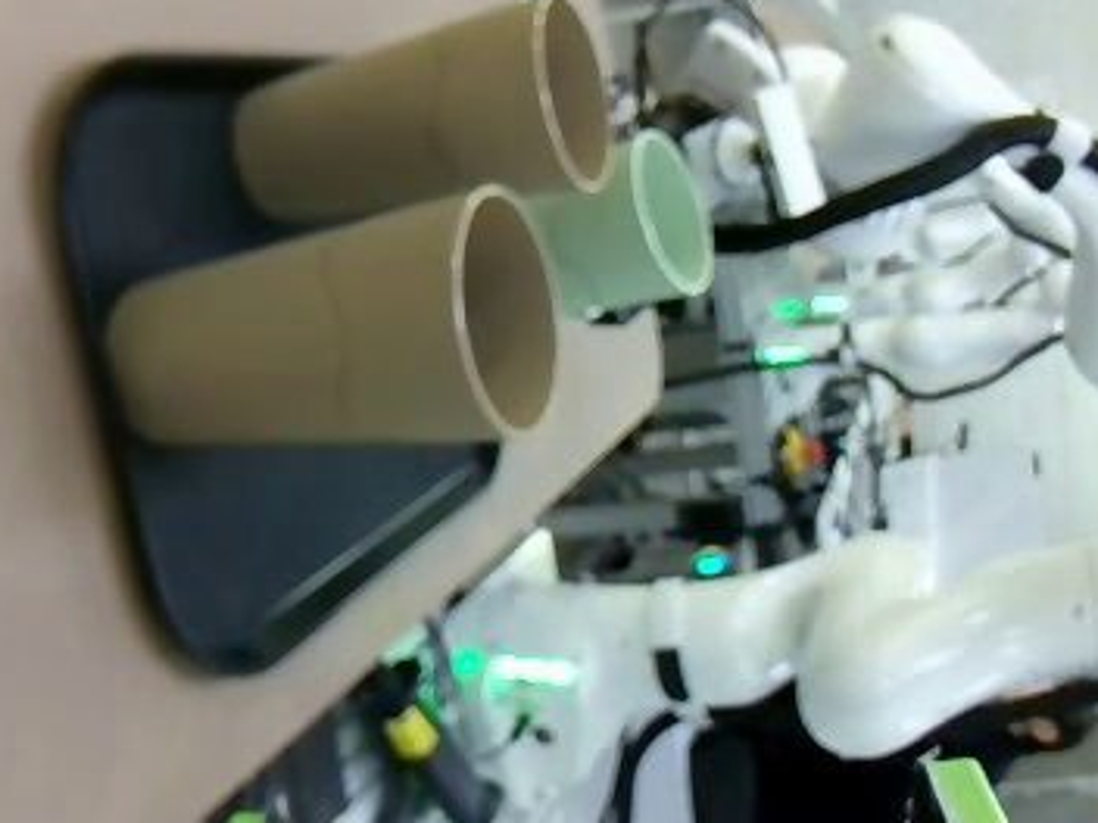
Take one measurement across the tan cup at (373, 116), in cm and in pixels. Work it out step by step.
Actual span ≈ 16.8 cm
Edge pixels: (235, 133), (604, 89)
Span in the image = √((604 − 235)² + (133 − 89)²) = 372 px
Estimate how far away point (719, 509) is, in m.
2.409
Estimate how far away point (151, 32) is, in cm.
45.8
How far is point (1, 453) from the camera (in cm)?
36.8
